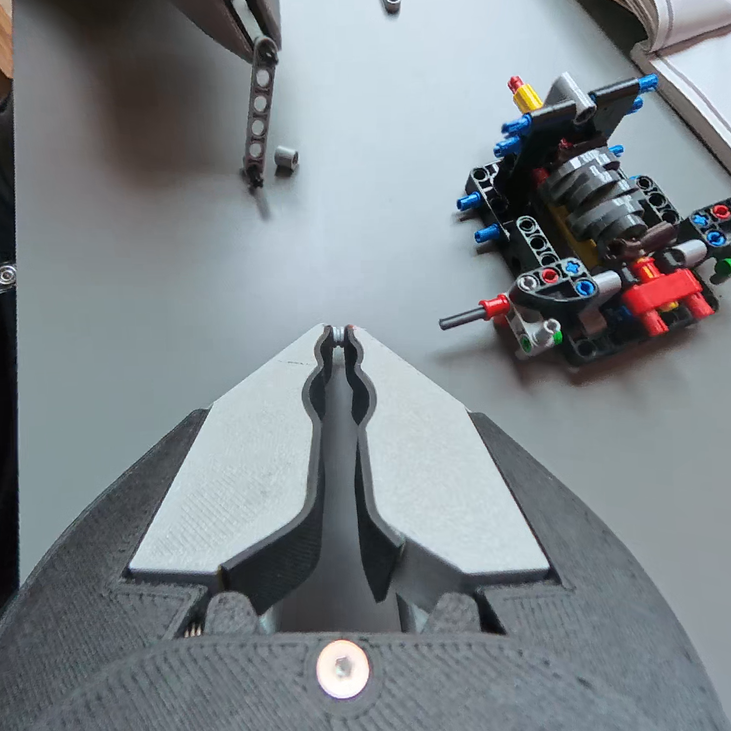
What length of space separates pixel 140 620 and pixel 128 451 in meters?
0.104

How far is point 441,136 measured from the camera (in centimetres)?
19.1

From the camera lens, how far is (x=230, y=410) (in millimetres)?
94

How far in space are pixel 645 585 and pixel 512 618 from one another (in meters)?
0.021

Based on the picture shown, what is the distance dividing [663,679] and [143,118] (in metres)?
0.241

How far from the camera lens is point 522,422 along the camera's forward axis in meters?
0.155

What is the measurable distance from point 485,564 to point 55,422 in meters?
0.152

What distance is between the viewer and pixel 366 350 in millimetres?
119

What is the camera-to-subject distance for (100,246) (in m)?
0.169

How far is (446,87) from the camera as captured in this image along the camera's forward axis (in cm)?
19.9

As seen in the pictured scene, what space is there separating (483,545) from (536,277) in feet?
0.334

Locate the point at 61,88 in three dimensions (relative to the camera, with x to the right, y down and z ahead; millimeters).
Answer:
(-139, -126, 192)

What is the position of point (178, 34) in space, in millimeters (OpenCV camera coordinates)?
(-89, -157, 204)

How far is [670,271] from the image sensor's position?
0.148 meters

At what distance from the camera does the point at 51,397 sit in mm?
151

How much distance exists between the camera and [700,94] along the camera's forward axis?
195mm

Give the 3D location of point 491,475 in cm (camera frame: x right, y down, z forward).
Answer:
(2.3, 2.0, 8.2)

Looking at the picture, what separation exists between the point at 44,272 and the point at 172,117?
3.44 inches
